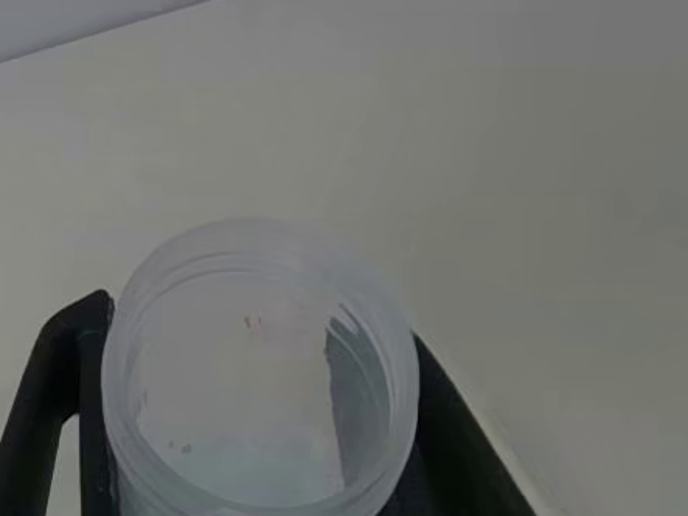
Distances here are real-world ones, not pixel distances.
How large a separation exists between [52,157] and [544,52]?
0.582 feet

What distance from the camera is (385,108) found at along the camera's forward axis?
1.158 feet

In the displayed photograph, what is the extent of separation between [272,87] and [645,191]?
0.12 metres

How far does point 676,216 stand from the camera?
33.5cm

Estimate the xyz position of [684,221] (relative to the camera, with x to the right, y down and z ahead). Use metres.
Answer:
(0.102, -0.010, 0.334)

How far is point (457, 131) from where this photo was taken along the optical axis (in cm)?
35.0

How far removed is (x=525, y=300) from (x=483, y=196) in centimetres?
4.2

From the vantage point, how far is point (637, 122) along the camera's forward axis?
1.187 feet

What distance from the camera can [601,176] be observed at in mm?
343

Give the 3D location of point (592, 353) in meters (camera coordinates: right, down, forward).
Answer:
(0.068, 0.027, 0.296)

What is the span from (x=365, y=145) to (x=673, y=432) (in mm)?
129

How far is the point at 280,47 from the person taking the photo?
1.206ft

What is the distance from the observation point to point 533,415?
0.28 meters

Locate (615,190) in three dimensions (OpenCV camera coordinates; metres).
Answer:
(0.083, -0.020, 0.340)

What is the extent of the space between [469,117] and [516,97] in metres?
0.02

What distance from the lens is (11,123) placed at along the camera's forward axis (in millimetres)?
329

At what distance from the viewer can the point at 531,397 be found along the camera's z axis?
0.931 ft

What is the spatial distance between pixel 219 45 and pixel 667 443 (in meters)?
0.20
